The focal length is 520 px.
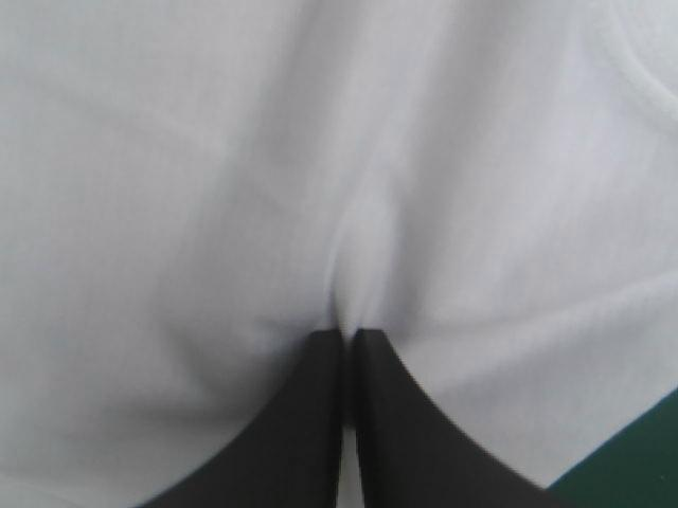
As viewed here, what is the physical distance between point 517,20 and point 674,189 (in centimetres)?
4.4

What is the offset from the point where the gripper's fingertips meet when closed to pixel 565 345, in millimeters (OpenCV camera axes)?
(52, -5, 2)

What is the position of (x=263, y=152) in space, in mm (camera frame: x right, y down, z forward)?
(-14, -14, 96)

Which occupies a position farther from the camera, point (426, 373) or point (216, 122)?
point (426, 373)

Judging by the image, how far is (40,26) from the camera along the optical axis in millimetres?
89

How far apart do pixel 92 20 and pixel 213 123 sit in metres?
0.026

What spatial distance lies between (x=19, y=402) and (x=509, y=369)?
10.8cm

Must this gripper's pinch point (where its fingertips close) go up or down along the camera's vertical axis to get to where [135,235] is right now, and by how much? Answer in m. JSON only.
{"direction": "up", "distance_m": 0.031}

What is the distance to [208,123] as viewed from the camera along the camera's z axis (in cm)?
9.2

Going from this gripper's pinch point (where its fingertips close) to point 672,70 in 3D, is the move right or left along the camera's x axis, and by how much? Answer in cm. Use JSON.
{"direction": "right", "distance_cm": 5.7}

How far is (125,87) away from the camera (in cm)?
9.1

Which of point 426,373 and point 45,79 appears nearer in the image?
point 45,79

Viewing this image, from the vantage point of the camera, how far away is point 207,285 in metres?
0.108

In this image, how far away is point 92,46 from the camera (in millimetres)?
91

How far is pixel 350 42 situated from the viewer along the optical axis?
87 mm

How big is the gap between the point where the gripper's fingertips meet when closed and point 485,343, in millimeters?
34

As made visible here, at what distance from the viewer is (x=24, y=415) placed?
11.2cm

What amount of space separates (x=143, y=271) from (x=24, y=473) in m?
0.061

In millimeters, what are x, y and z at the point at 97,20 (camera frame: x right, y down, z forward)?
(-41, -35, 89)

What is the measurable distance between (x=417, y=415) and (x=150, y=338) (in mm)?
57

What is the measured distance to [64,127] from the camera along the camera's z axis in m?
0.095

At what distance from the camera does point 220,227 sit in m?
0.102

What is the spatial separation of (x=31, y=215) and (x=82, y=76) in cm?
2.9

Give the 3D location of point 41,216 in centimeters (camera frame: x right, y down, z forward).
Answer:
(-5.6, -0.2, 10.0)
